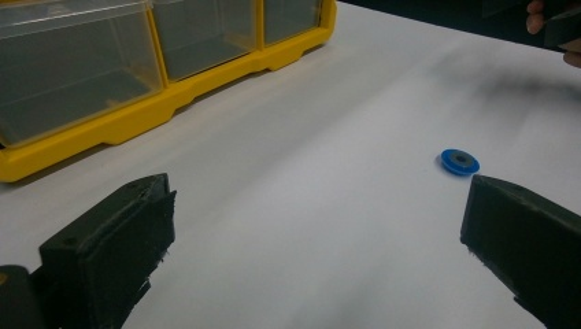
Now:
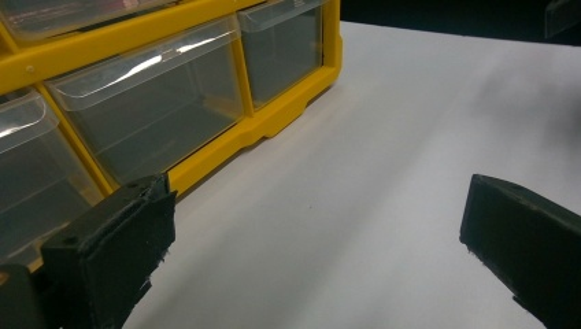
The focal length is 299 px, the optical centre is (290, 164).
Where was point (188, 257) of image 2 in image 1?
[211, 129]
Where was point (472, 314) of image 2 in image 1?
[395, 170]
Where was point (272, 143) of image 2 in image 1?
[273, 74]
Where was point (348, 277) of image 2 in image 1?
[320, 148]
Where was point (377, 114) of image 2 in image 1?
[356, 66]
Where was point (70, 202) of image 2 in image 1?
[138, 73]
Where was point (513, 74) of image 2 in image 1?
[465, 54]
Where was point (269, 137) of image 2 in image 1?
[271, 70]
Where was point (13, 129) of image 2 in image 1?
[129, 2]
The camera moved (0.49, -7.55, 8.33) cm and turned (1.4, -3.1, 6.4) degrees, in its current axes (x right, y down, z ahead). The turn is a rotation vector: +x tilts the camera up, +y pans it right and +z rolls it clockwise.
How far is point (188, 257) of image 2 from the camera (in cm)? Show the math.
Match in image 1: (211, 129)
Lens distortion: small
With the camera's turn undone = (211, 129) rotated by (-1.4, 3.1, -6.4) degrees = (225, 145)
Parallax in y = 145 - 257 = -112 px
Pixels from centre = 145 - 164 = -19 px
Depth = (focal length * move down - pixels from centre * move ahead) / parallax = (299 * (-7.55) - (-19) * 8.33) / (-112) = (-2257.45 - (-158.27)) / (-112) = -2099.18 / (-112) = 18.7 cm
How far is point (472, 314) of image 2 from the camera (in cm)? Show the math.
Match in image 1: (395, 170)
Lens distortion: small
With the camera's turn undone = (395, 170) rotated by (-1.4, 3.1, -6.4) degrees = (414, 165)
Parallax in y = 165 - 314 = -149 px
Pixels from centre = 165 - 164 = 1 px
Depth = (focal length * move down - pixels from centre * move ahead) / parallax = (299 * (-7.55) - 1 * 8.33) / (-149) = (-2257.45 - 8.33) / (-149) = -2265.78 / (-149) = 15.2 cm
